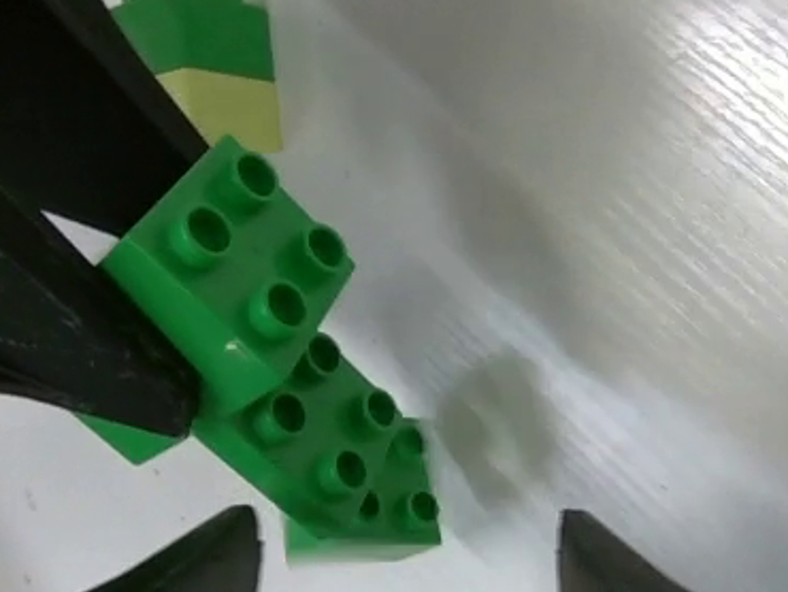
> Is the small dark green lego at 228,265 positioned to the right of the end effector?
No.
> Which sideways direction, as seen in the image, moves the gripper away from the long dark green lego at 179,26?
Right.
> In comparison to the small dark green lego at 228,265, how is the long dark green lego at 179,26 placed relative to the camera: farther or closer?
Farther.
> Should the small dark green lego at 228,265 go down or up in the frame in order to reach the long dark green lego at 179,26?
Up.
